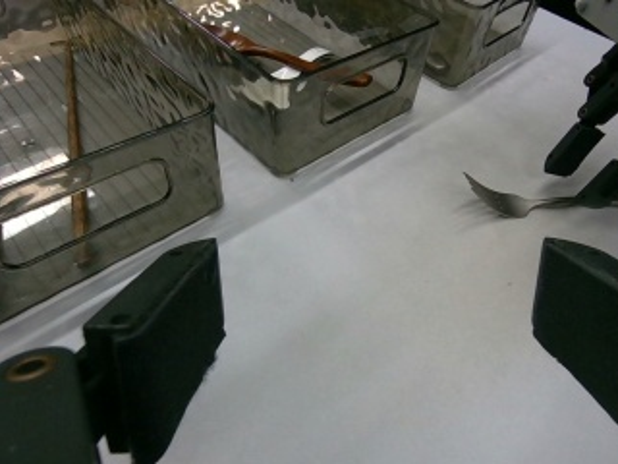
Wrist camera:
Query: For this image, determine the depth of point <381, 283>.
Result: About 9.8 in.
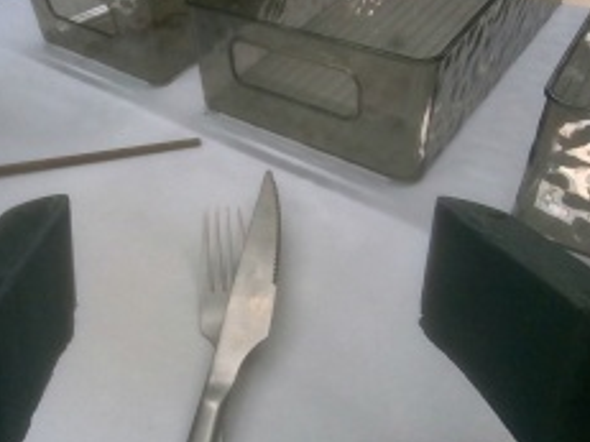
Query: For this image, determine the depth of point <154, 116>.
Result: About 14.4 in.
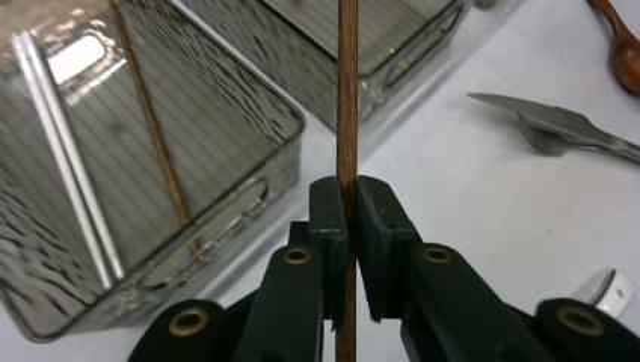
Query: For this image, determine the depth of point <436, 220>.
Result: About 9.4 in.
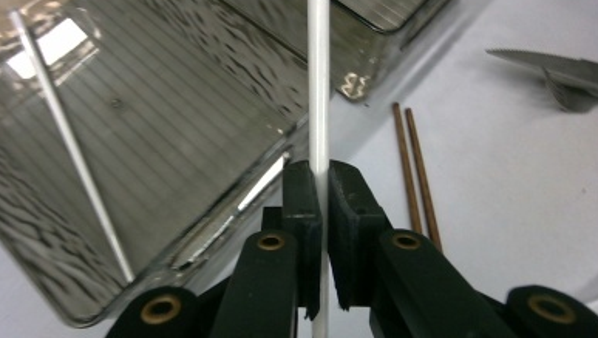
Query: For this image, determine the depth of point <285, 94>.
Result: About 8.4 in.
